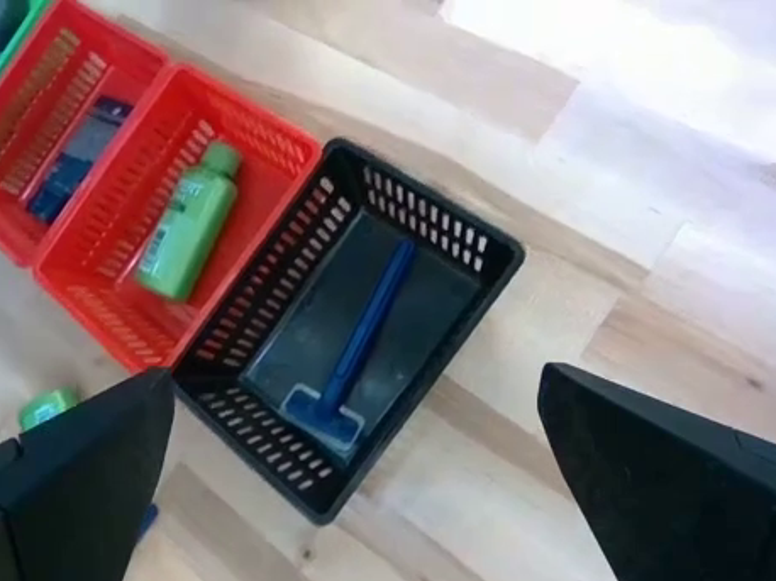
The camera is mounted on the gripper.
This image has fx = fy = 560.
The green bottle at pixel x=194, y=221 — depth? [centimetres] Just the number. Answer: 32.7
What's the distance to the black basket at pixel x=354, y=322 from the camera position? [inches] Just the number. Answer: 12.2
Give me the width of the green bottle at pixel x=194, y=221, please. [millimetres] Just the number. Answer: 35
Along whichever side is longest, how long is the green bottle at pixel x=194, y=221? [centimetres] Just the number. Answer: 9.9
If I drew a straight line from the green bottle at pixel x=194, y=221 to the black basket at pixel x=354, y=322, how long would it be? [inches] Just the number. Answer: 4.4
